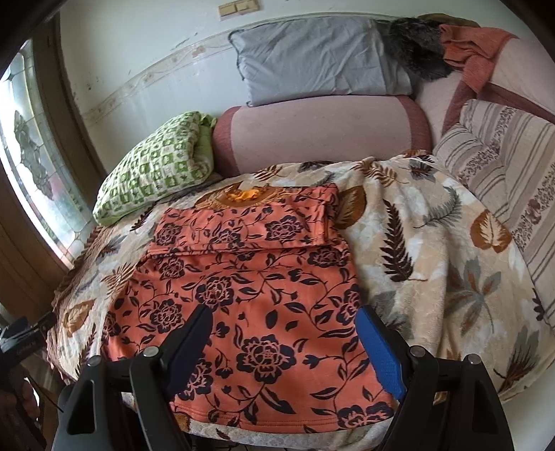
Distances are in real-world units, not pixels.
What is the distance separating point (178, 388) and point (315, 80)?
2.868 ft

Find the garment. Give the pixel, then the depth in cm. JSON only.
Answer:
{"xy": [256, 298], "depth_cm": 33.0}

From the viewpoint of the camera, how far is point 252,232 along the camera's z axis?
18.08 inches

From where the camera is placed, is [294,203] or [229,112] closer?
[294,203]

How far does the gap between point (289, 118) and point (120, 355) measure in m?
0.791

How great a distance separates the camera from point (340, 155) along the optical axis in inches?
27.10

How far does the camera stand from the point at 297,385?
21.4 centimetres

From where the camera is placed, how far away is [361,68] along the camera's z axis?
616 millimetres

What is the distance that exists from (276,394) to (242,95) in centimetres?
103.3

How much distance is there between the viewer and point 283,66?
66.4 cm

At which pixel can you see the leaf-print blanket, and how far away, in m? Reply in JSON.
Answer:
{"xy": [438, 266], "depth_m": 0.258}

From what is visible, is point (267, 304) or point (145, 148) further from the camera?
point (145, 148)

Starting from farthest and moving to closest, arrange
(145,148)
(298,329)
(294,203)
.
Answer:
1. (145,148)
2. (294,203)
3. (298,329)

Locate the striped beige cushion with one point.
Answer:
[510,166]

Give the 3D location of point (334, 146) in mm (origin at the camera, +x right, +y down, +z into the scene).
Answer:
(187, -265, 680)

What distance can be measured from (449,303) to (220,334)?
359mm

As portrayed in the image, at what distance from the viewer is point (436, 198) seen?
436 millimetres

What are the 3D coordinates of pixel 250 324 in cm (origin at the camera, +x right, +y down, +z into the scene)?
(-4.1, 14.3, 29.4)

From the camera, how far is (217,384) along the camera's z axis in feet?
0.729

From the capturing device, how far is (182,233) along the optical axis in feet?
1.659
